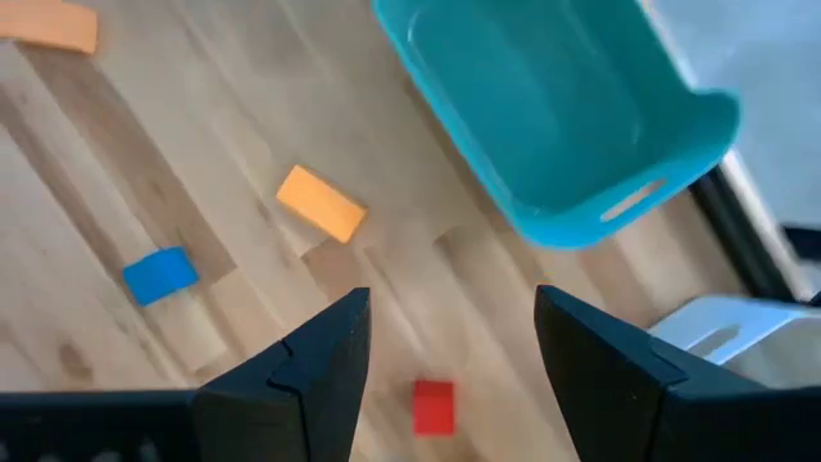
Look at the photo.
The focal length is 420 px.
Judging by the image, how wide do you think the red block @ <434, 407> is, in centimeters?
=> 3.2 cm
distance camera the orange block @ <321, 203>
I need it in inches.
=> 11.8 in
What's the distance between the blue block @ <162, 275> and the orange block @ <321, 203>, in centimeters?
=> 12.2 cm
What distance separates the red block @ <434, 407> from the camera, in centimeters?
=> 30.1 cm
